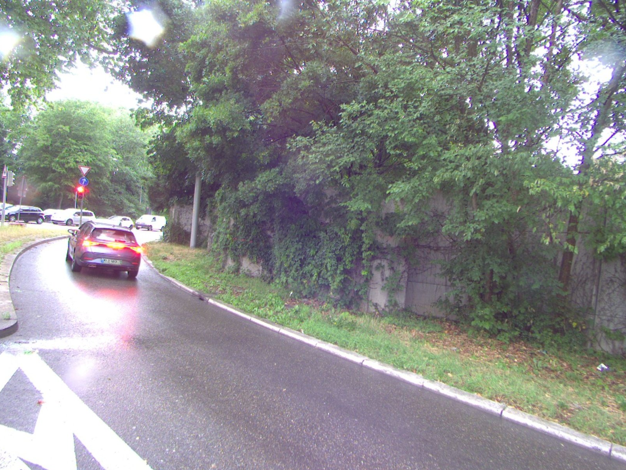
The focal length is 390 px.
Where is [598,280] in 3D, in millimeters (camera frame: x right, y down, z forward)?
(5456, 835, 7565)

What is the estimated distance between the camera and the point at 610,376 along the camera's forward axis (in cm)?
597

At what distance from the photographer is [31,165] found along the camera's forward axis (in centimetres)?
5166

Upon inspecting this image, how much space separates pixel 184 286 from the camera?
36.2 feet

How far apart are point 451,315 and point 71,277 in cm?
985

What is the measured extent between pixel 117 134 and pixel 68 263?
62.4m

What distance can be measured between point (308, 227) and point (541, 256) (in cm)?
510

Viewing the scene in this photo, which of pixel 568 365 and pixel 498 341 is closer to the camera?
pixel 568 365

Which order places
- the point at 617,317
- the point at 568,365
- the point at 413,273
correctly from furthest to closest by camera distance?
the point at 413,273
the point at 617,317
the point at 568,365

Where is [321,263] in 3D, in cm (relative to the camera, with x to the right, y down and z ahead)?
(19, 68, 967)

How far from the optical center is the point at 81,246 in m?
10.2

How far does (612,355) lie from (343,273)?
5.28 metres

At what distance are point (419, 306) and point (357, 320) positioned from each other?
2797mm

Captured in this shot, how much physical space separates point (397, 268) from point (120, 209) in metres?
66.7

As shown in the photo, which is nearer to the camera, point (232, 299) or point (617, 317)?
point (617, 317)

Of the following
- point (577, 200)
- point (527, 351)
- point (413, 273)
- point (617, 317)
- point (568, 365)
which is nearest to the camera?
point (577, 200)

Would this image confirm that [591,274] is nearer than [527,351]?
No

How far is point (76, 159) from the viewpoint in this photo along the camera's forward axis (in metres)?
51.4

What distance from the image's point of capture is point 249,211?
9894mm

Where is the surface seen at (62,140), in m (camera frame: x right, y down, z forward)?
(-34.41, -12.45, 52.31)

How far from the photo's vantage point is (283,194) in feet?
29.8

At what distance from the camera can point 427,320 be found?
9.11 meters

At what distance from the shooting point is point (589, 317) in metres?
7.65
